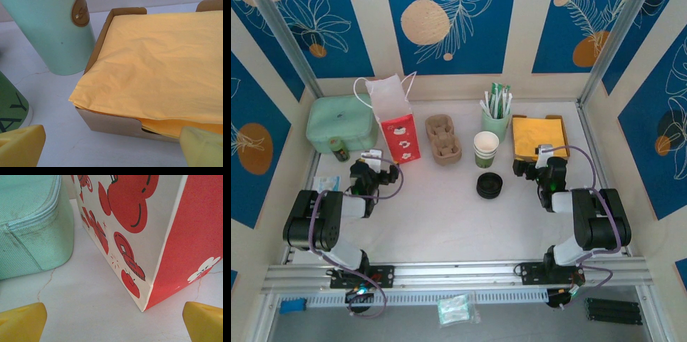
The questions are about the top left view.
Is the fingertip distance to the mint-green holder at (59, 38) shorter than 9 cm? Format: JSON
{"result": false}

